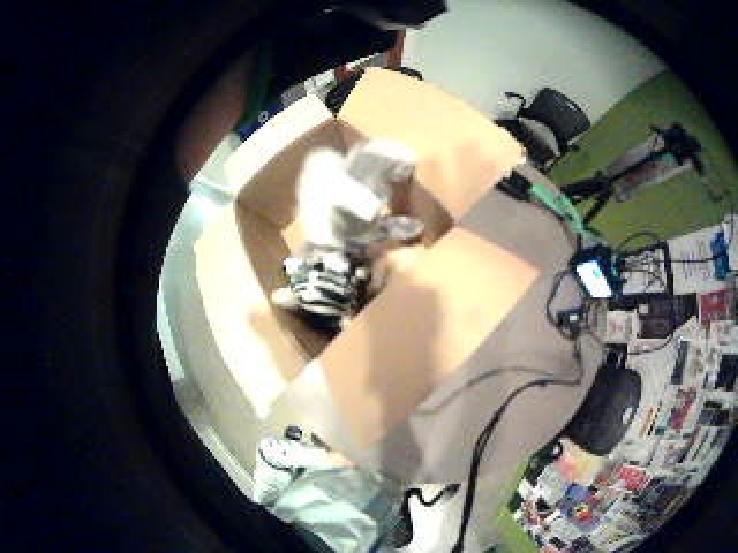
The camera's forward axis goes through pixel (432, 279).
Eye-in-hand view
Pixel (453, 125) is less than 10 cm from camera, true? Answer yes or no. No.
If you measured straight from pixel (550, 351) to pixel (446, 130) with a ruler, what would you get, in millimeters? ~442 mm.
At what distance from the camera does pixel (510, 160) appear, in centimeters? ~13.1 cm.
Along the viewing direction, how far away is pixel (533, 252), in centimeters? ~37.7 cm.
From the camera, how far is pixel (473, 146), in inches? ~5.4 in.
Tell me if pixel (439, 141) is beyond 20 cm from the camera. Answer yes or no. No.
